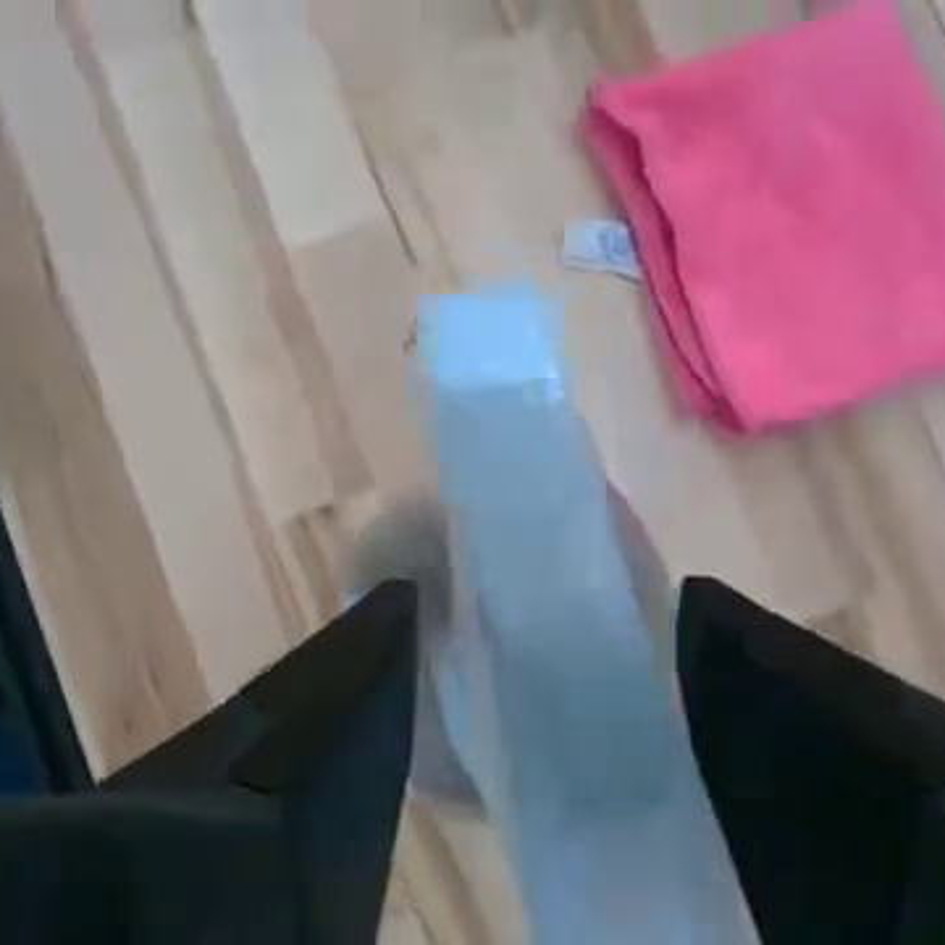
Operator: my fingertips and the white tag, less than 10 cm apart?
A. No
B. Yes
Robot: A
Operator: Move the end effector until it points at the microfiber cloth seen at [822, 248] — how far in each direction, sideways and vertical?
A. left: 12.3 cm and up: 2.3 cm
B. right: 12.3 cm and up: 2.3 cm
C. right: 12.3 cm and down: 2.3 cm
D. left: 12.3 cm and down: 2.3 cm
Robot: B
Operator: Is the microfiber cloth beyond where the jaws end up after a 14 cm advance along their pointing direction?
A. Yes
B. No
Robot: A
